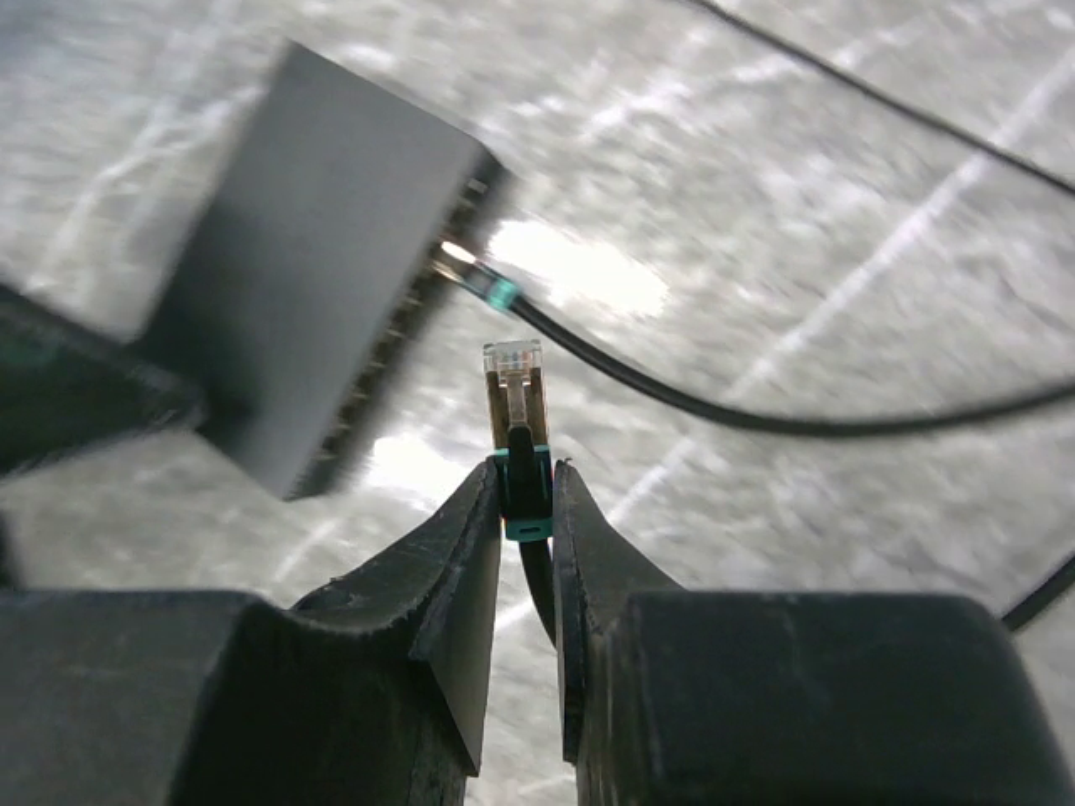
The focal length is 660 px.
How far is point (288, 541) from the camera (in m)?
0.288
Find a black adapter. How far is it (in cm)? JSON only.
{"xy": [304, 277], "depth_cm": 25.9}
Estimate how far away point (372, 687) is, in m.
0.051
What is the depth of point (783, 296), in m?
0.237
